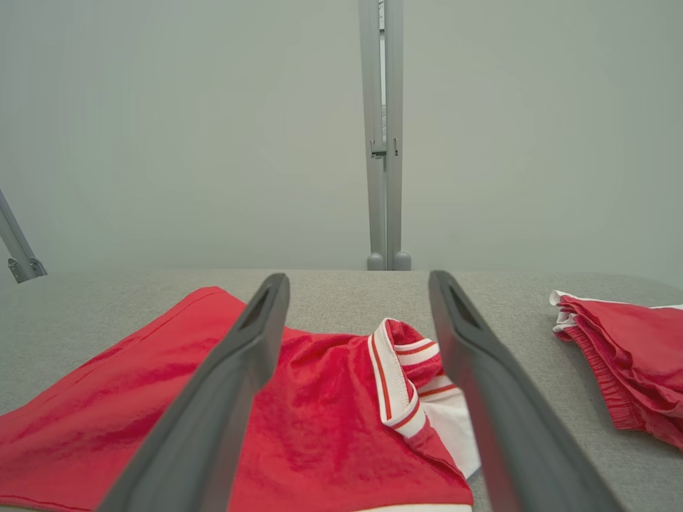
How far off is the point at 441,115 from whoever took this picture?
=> 65.8 cm
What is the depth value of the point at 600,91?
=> 59.9 cm
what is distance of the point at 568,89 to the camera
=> 60.6 cm
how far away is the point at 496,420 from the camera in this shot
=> 6.6 cm
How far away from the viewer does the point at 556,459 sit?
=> 5.7 cm
